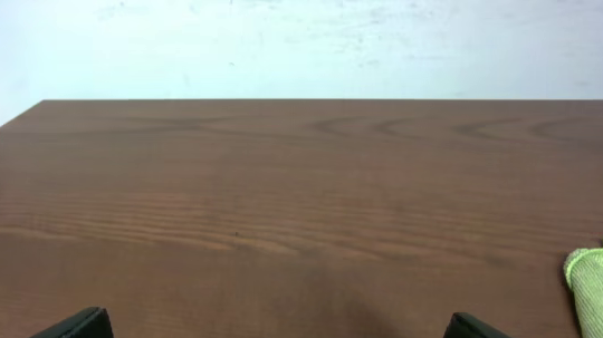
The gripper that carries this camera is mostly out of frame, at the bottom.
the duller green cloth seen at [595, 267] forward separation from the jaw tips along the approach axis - 6.0 inches
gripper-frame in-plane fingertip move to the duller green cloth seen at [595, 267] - Right by 9.7 inches and down by 3.7 inches
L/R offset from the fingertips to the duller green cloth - Right by 9.7 inches
